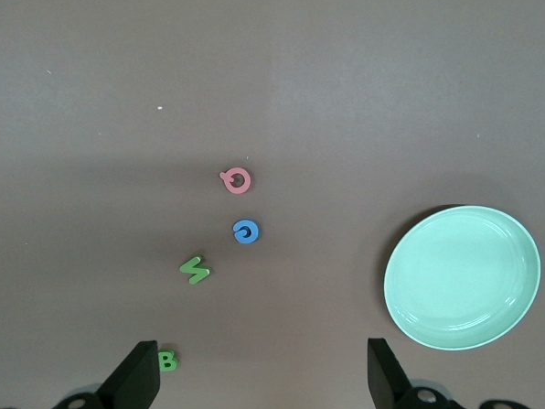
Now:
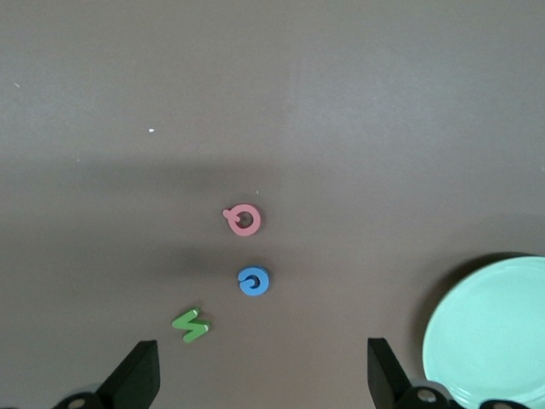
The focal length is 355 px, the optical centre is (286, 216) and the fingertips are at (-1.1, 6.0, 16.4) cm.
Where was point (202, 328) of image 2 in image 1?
[204, 271]
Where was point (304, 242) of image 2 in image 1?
[287, 199]
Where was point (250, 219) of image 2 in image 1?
[242, 180]
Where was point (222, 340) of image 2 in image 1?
[222, 282]
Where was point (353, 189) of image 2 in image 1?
[325, 154]
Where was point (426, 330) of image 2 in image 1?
[386, 271]
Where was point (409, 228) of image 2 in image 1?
[371, 186]
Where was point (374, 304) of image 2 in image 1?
[345, 249]
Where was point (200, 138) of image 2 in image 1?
[199, 114]
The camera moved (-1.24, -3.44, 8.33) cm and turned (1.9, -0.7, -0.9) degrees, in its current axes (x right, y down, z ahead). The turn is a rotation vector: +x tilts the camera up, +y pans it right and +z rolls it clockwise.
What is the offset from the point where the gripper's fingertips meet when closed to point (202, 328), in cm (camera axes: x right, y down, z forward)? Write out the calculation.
Match in image 1: (204, 271)
Lens distortion: small
Corrected for the turn = (204, 271) rotated by (-1.9, 0.7, 0.9) degrees = (207, 282)
Shift in y = 282 - 328 = -46 px
Pixels from centre = 282 - 216 = 66 px
Depth = (focal length × move down - pixels from centre × move ahead) / shift = (355 × (-3.44) - 66 × 8.33) / (-46) = (-1221.2 - 549.78) / (-46) = -1770.98 / (-46) = 38.5 cm
Right of the camera = (x - centre x) × depth / focal length = (202 - 286) × 38.5 / 355 = -9.1 cm
Down from the camera = (y - centre y) × depth / focal length = (328 - 216) × 38.5 / 355 = 12.1 cm
From the fingertips = (right, down, depth) - fingertips = (-9.1, 12.1, 38.5) - (-1.1, 6.0, 16.4) = (-8.0, 6.1, 22.1) cm
Between the fingers? no
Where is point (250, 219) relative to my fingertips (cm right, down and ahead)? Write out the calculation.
Match in image 1: (242, 180)
Lens distortion: small
Corrected for the turn = (242, 180) rotated by (-1.9, 0.7, 0.9) degrees = (247, 191)
Shift in y = 191 - 219 = -28 px
Pixels from centre = 191 - 216 = -25 px
Depth = (focal length × move down - pixels from centre × move ahead) / shift = (355 × (-3.44) - (-25) × 8.33) / (-28) = (-1221.2 - (-208.25)) / (-28) = -1012.95 / (-28) = 36.2 cm
Right of the camera = (x - centre x) × depth / focal length = (250 - 286) × 36.2 / 355 = -3.7 cm
Down from the camera = (y - centre y) × depth / focal length = (219 - 216) × 36.2 / 355 = 0.3 cm
From the fingertips = (right, down, depth) - fingertips = (-3.7, 0.3, 36.2) - (-1.1, 6.0, 16.4) = (-2.6, -5.7, 19.8) cm
Between the fingers? no
